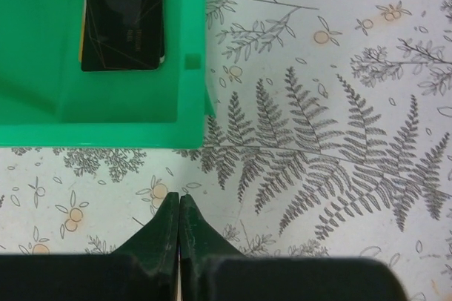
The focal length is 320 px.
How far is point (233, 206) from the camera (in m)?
0.20
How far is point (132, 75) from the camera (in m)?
0.21
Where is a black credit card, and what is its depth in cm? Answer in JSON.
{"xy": [122, 31], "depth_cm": 21.1}
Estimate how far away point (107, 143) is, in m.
0.14
